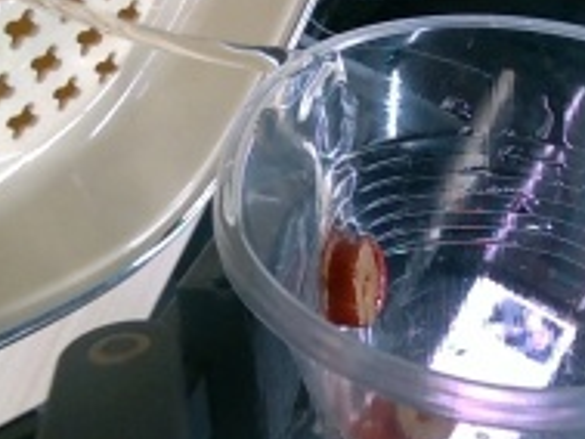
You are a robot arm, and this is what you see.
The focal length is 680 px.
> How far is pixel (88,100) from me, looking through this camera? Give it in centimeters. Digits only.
15.3
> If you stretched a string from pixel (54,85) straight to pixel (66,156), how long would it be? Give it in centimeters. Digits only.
1.7
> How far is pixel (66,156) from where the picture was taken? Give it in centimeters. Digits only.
15.2
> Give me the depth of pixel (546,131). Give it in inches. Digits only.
4.5
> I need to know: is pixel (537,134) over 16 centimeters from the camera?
no
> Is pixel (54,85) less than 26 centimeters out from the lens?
yes
